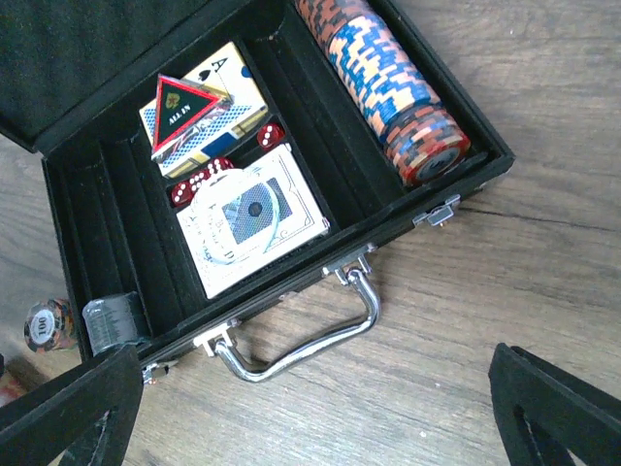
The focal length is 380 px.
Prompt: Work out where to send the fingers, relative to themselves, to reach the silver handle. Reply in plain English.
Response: To bring the fingertips to the silver handle, the gripper must move 1.6 inches to the left, 4.1 inches down and 4.0 inches forward.

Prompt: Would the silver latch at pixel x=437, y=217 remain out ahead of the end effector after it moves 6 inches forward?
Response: nope

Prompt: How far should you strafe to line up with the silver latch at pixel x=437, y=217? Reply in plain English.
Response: In the left-right direction, the silver latch at pixel x=437, y=217 is displaced from the claw by 2.5 inches to the right.

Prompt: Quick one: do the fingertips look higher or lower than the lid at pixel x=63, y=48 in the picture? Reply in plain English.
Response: In the picture, the fingertips appear lower than the lid at pixel x=63, y=48.

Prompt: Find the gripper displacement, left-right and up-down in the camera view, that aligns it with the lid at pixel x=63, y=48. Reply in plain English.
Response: Lining up the fingers on the lid at pixel x=63, y=48 means moving them 7.0 inches to the left and 3.1 inches up.

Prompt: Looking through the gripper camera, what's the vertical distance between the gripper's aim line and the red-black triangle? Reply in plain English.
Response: The up/down move of the end effector in its own frame that lines it up with the red-black triangle is 1.7 inches up.

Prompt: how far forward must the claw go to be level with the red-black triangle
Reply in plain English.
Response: Measured along the approach axis, the fingertips are short of the red-black triangle by 8.1 inches.

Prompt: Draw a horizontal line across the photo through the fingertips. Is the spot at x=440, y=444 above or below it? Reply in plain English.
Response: The spot at x=440, y=444 appears below the fingertips in the photo.

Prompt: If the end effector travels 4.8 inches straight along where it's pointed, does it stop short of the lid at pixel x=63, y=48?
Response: yep

